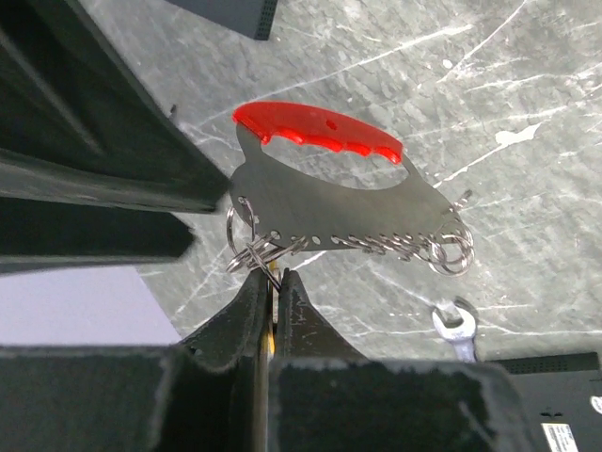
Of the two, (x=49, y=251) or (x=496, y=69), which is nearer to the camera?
(x=49, y=251)

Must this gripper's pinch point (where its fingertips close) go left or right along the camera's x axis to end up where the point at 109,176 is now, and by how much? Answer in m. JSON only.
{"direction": "left", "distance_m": 0.040}

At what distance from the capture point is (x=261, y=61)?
1.434 ft

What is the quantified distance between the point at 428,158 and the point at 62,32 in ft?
1.08

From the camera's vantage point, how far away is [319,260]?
0.49 metres

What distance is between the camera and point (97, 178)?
99 mm

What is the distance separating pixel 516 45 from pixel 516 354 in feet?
0.93

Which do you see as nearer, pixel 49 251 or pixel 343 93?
pixel 49 251

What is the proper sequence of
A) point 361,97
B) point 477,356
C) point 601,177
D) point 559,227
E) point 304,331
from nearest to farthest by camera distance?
point 304,331 → point 601,177 → point 559,227 → point 361,97 → point 477,356

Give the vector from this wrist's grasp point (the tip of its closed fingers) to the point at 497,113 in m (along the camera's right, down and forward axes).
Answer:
(0.172, -0.113, 0.192)

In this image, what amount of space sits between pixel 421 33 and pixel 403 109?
6.5cm

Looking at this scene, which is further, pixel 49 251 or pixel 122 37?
pixel 122 37

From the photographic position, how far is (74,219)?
12.8 centimetres

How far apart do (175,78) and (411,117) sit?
30.1 centimetres

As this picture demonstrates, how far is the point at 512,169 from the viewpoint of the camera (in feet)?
1.15

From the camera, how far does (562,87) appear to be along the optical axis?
31.3cm

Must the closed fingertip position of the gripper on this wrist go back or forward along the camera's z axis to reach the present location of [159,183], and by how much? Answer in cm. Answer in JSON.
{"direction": "back", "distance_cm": 4.0}

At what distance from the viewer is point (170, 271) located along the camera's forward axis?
639 millimetres

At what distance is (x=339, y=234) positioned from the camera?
0.16 m

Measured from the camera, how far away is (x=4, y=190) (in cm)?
9.2

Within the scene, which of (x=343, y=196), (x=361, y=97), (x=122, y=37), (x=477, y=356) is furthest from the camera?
(x=122, y=37)

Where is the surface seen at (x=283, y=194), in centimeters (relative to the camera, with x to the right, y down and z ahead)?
(-0.7, -1.2, 15.7)

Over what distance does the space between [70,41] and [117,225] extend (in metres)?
0.06

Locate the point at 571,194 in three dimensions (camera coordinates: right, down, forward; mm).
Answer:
(222, -26, 333)

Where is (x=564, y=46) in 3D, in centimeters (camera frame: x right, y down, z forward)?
(19.8, -13.4, 30.4)

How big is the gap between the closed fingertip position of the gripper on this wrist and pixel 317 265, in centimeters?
34.3

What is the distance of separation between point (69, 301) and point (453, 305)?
0.53 meters
